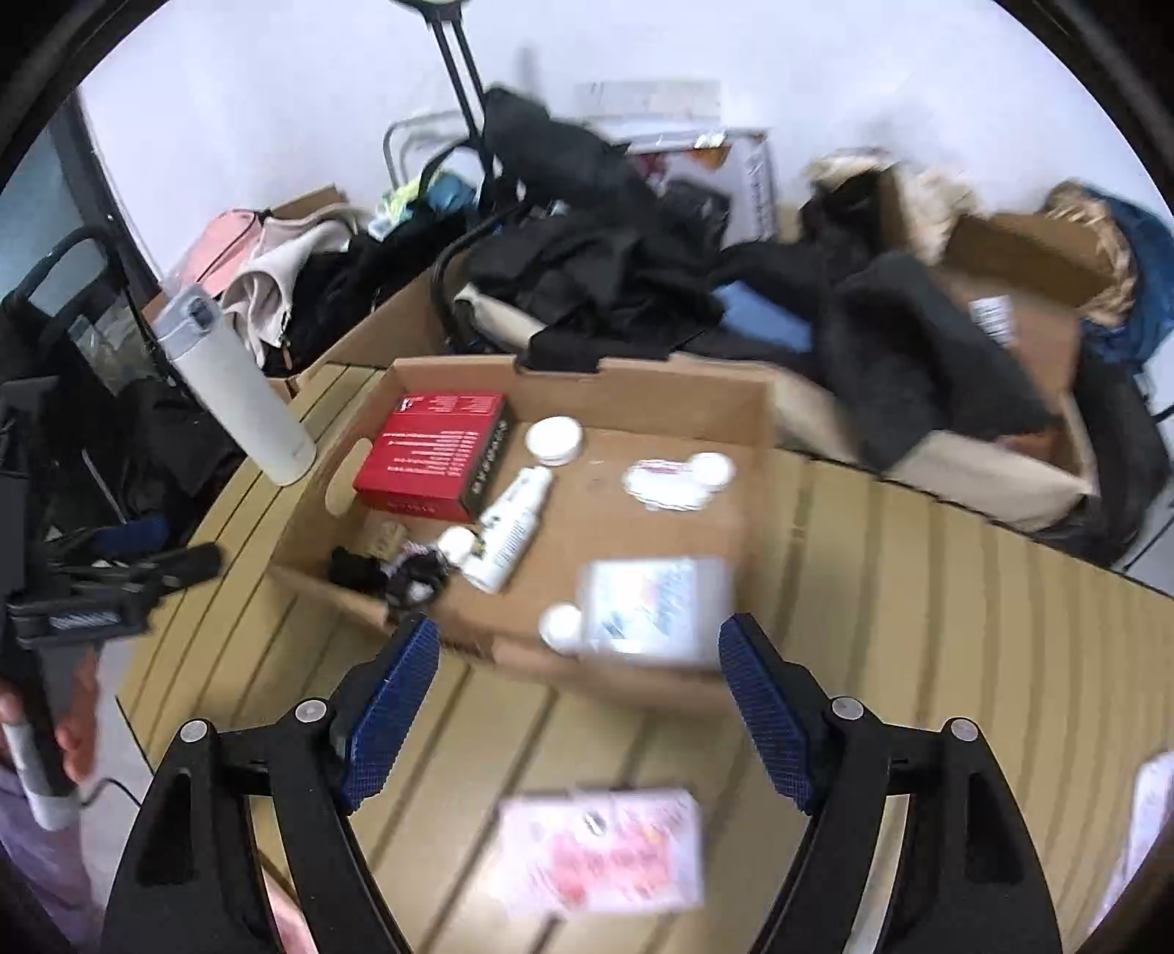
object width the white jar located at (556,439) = 1.7 inches
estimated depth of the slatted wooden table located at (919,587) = 9.7 inches
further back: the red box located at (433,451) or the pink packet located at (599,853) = the red box
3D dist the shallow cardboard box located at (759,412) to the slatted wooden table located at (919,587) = 6.8 inches
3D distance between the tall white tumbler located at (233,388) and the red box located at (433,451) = 7.9 inches
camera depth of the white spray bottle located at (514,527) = 11.6 inches
